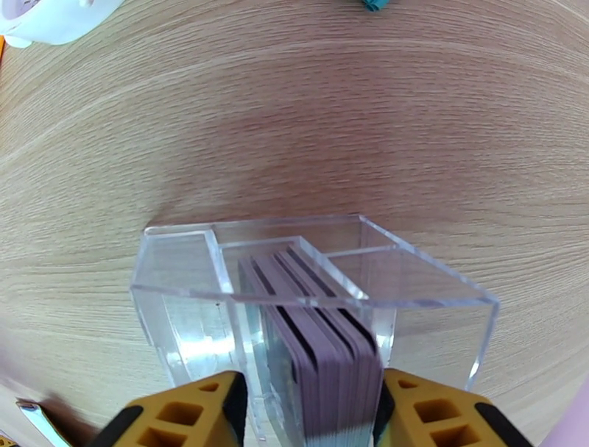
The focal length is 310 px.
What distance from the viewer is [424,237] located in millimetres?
125

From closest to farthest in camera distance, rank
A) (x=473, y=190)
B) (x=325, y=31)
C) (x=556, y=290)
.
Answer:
1. (x=325, y=31)
2. (x=473, y=190)
3. (x=556, y=290)

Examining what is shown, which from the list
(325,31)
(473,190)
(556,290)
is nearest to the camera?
(325,31)

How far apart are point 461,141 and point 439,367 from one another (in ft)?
0.403

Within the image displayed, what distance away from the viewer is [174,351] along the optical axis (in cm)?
14.7

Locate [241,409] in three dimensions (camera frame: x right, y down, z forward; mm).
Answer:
(-20, 56, 83)

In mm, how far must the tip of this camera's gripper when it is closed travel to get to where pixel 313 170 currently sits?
76

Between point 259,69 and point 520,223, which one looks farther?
point 520,223

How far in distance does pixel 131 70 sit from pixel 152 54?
0.45 inches

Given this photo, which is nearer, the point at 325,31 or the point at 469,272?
the point at 325,31

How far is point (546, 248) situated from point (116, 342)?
0.247 m

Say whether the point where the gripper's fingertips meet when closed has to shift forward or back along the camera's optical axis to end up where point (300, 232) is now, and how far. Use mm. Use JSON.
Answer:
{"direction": "forward", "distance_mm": 33}

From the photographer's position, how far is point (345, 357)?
67mm

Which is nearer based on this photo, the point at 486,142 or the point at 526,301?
the point at 486,142

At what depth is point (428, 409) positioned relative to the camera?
0.223 ft

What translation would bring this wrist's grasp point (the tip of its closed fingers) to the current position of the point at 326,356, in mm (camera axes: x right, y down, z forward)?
(3, -20, -23)

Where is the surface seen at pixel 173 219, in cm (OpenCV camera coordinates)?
(-5.4, -0.5, 12.0)

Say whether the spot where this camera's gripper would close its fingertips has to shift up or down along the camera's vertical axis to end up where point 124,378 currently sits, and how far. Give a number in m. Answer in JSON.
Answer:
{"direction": "down", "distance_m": 0.044}

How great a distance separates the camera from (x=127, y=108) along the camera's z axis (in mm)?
103

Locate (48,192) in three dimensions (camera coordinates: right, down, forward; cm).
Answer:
(-13.0, -2.0, 11.2)

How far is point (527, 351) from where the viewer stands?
0.157 meters

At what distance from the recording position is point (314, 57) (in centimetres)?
10.1

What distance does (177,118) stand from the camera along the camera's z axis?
0.349ft

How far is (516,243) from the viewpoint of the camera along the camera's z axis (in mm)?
128

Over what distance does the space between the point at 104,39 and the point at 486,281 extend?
215 millimetres

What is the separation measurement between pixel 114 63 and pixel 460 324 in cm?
20.7

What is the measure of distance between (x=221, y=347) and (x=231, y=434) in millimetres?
74
